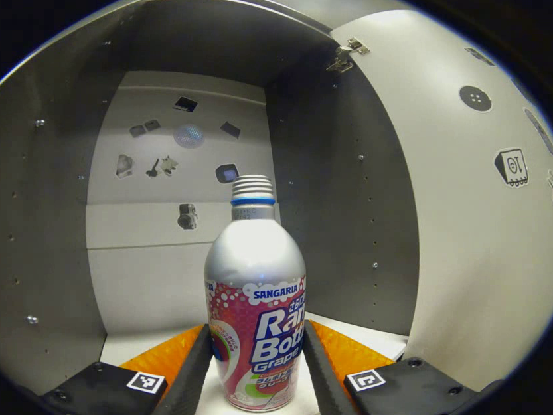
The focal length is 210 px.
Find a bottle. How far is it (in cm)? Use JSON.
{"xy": [254, 271], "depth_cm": 9.6}
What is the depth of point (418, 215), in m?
0.179
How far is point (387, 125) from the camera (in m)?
0.202
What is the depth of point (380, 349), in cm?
18.3
